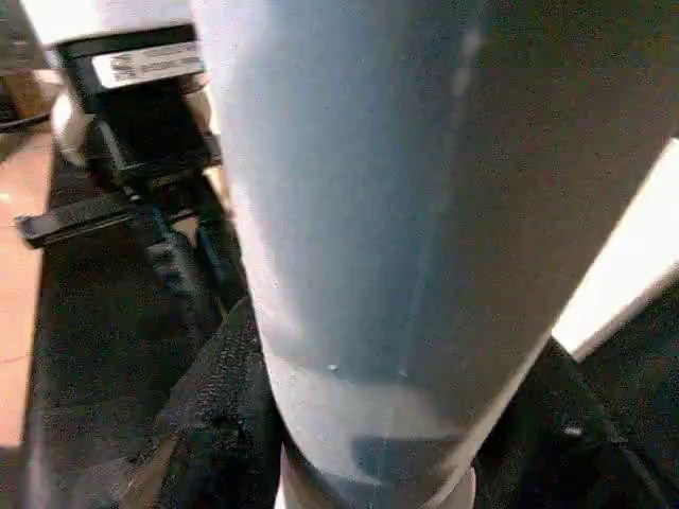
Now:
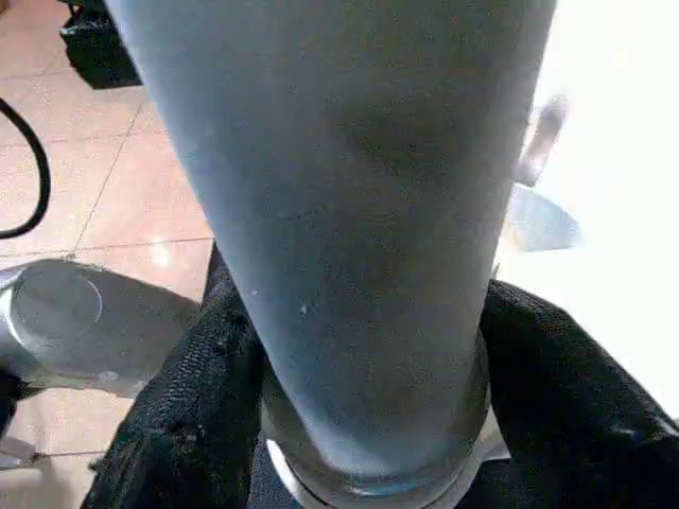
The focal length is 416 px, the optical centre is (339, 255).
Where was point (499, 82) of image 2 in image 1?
moved
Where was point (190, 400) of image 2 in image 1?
on the gripper
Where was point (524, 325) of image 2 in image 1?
on the gripper
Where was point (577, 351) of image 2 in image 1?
on the gripper
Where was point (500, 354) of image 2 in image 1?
on the gripper
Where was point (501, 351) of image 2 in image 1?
on the gripper
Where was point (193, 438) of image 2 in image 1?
on the gripper
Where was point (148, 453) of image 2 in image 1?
on the gripper
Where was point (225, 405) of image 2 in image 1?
on the gripper
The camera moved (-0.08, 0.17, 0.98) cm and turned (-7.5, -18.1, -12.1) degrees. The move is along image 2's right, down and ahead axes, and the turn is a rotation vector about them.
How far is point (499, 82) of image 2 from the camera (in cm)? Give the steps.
Match in image 1: it moved, so can't triangulate
Depth by eye ≈ 4.4 cm
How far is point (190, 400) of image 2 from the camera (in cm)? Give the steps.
Match in image 1: it moves with the camera, so can't triangulate
Depth by eye ≈ 6.4 cm
